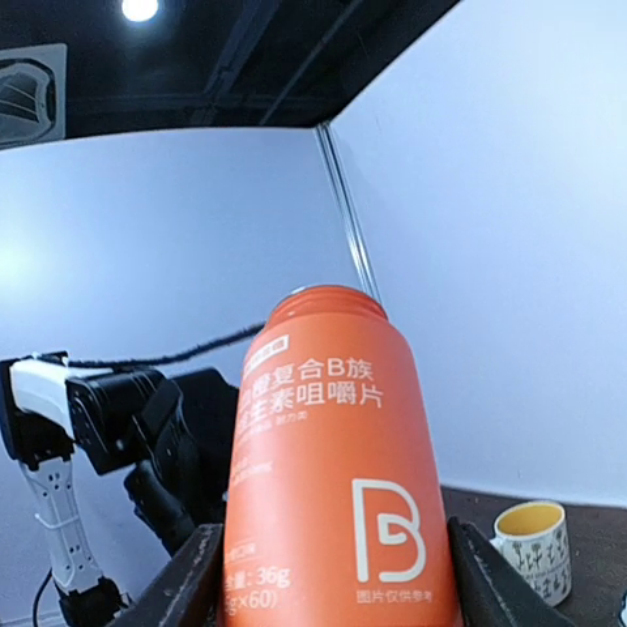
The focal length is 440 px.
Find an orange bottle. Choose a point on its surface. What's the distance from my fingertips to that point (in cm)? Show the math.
Where the fingertips would meet: at (337, 548), depth ≈ 9.2 cm
Orange bottle: at (337, 541), depth ≈ 6.9 cm
Forward = object depth - fingertip depth = 6.9 - 9.2 = -2.3 cm
Right of the fingertips ≈ 0.0 cm
Down from the fingertips ≈ -1.5 cm
Distance = √(forward² + right² + down²) = √((-2.3)² + 0.0² + (-1.5)²) = 2.7 cm
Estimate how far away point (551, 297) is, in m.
0.677
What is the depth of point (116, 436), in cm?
28.1
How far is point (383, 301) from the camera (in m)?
1.063
